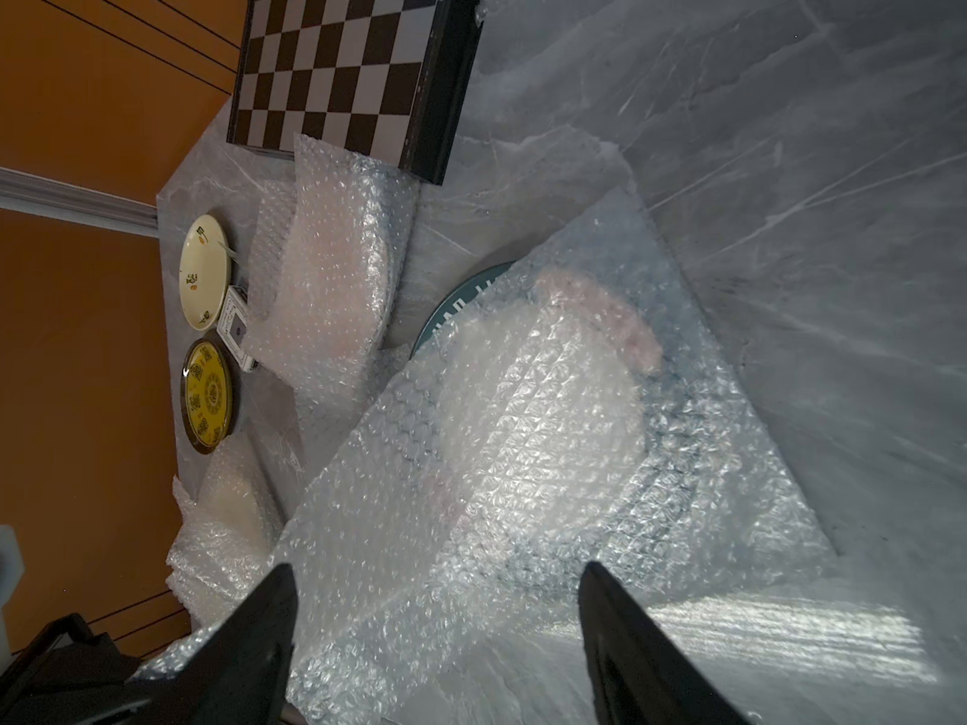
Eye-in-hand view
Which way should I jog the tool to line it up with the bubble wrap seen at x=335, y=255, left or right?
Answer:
My answer: left.
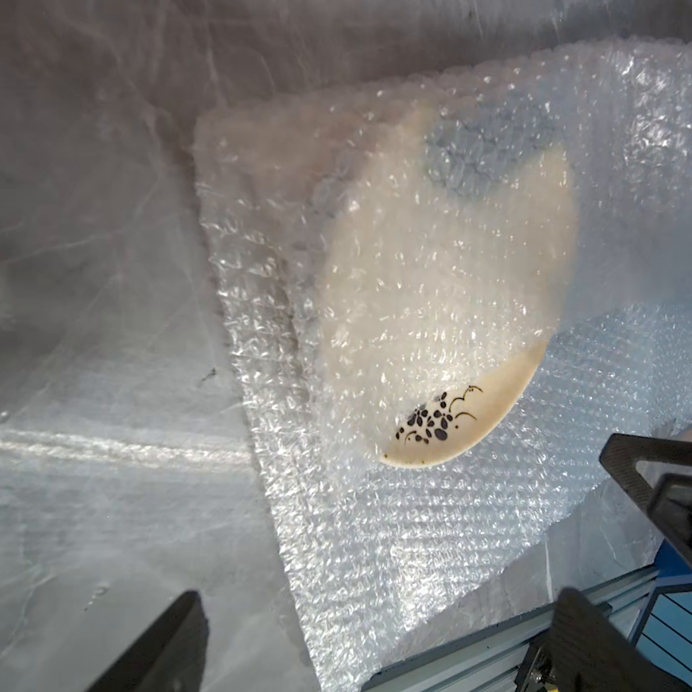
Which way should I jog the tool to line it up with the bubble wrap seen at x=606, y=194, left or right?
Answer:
My answer: right.
